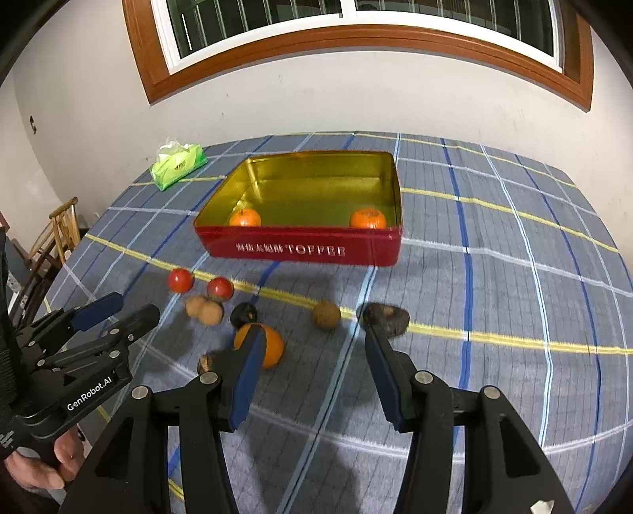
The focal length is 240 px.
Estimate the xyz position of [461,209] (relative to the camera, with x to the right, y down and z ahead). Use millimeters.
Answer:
(204, -83, 290)

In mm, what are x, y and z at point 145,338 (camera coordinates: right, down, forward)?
(-198, 82, 225)

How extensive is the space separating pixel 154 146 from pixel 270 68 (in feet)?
2.09

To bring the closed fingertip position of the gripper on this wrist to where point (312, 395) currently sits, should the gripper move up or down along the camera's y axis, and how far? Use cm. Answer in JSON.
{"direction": "down", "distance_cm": 6.4}

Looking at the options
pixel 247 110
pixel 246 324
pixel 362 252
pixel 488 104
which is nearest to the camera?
pixel 246 324

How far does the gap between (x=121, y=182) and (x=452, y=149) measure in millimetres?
1553

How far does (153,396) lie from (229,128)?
0.85m

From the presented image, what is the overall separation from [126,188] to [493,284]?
160.1cm

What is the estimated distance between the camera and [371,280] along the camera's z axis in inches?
9.27

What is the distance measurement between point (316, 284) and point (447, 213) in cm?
20.2

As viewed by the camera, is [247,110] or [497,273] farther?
[247,110]

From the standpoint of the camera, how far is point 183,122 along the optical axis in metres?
0.69

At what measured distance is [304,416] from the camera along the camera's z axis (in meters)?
0.16

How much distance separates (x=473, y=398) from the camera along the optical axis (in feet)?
0.20

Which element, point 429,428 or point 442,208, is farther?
point 442,208

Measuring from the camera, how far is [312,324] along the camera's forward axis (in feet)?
0.70

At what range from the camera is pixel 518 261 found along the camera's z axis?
0.22 metres

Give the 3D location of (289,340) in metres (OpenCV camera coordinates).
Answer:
(-0.022, 0.063, 0.208)

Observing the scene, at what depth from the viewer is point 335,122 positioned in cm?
60.8

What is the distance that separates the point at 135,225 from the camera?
39.2 cm

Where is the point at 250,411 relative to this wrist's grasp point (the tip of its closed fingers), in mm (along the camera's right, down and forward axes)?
(-54, 81, 40)

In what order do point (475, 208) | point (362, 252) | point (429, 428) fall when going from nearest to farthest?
point (429, 428), point (362, 252), point (475, 208)

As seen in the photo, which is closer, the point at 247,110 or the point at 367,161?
the point at 367,161

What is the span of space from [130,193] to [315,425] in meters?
0.72

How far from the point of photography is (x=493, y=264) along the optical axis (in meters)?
0.22

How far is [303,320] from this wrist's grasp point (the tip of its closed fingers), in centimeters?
9.1

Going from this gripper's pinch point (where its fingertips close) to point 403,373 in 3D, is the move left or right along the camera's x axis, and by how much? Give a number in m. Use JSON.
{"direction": "right", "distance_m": 0.031}
